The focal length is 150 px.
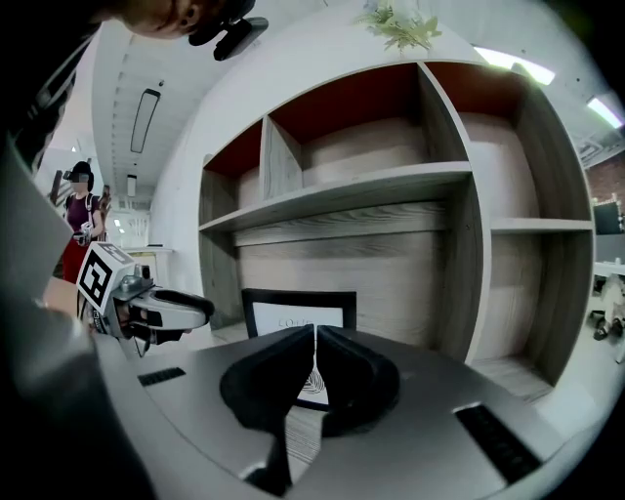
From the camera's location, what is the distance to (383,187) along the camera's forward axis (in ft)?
0.598

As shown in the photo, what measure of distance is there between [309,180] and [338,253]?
200mm

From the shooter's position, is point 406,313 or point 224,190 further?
point 224,190

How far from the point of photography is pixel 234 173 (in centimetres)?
48.0

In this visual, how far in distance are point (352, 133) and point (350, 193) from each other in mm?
221

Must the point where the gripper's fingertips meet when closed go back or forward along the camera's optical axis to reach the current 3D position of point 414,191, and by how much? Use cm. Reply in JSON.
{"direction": "forward", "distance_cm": 8.6}

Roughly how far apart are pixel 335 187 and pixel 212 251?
0.482 metres

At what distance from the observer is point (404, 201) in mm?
243

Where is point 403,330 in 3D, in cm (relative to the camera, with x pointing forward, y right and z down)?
(26.6, 19.5, 17.3)

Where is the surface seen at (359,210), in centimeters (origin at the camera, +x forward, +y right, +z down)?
(28.9, 9.5, -8.2)

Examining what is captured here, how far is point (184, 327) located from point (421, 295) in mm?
400

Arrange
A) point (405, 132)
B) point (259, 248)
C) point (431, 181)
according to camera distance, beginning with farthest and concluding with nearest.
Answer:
1. point (259, 248)
2. point (405, 132)
3. point (431, 181)

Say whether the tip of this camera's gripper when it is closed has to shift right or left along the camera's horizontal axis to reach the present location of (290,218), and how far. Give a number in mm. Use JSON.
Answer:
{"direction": "left", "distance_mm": 49}

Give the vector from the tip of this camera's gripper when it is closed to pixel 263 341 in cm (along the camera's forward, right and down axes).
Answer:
(-3.3, -2.1, -0.2)

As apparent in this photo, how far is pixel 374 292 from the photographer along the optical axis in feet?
0.975

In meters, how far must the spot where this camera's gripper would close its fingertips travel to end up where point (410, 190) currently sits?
0.226

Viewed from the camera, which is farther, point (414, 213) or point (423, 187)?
point (414, 213)

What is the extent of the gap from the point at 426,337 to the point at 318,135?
0.545 metres

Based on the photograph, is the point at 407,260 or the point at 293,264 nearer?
the point at 407,260

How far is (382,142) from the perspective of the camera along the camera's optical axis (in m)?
0.267

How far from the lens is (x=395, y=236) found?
27.2 cm

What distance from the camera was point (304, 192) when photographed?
0.211 metres

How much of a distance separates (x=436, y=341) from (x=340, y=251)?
29.5 centimetres

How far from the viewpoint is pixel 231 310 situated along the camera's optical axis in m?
0.514

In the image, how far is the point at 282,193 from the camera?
11.75 inches

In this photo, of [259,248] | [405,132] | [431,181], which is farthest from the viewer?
[259,248]

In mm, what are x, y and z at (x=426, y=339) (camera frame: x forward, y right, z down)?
(241, 242, 191)
